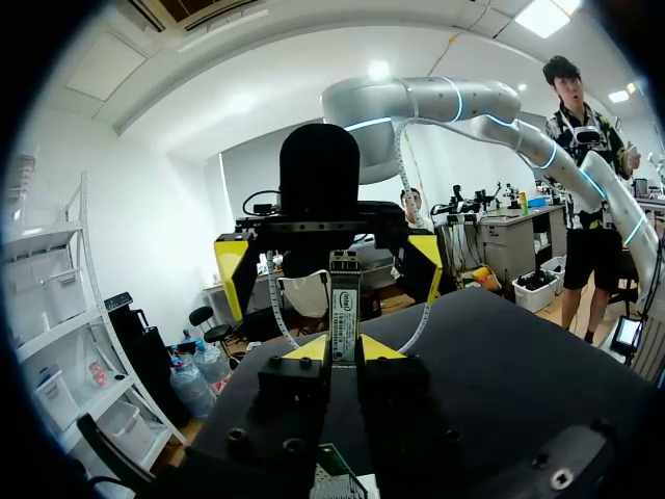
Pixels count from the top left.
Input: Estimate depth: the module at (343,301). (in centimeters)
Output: 11
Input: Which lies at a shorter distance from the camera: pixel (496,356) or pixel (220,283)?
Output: pixel (496,356)
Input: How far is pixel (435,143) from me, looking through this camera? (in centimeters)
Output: 263
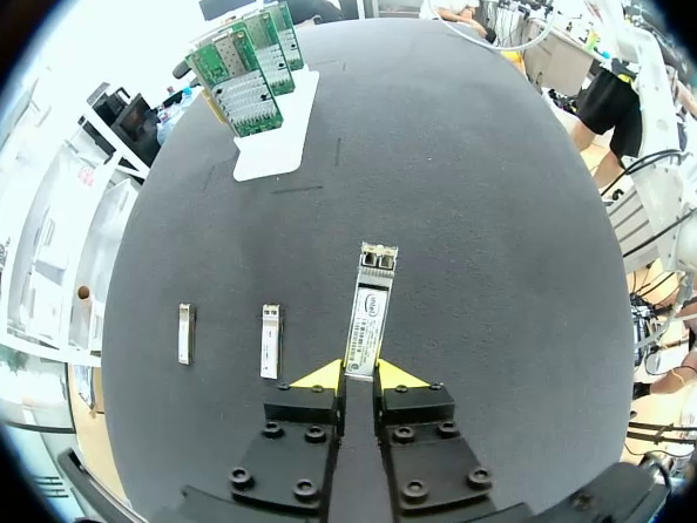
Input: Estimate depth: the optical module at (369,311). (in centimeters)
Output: 9
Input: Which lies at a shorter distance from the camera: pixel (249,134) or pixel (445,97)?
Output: pixel (249,134)
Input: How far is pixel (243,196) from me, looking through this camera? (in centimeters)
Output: 24
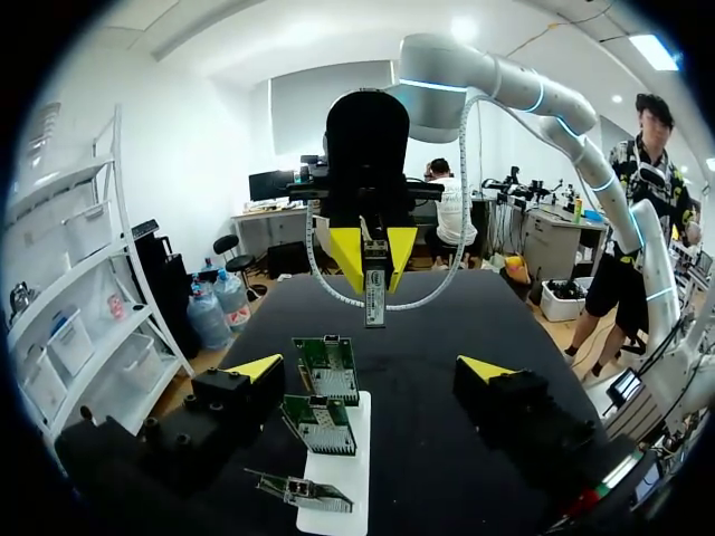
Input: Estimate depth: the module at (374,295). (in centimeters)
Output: 15
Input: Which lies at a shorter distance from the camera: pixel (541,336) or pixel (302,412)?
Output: pixel (302,412)
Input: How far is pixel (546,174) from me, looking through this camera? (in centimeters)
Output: 225
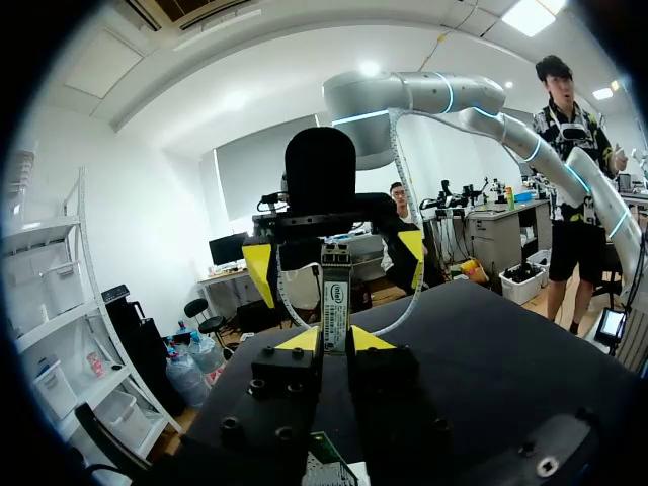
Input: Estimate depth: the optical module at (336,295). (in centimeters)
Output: 11
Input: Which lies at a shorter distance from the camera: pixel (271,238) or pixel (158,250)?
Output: pixel (271,238)
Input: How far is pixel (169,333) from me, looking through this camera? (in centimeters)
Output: 146
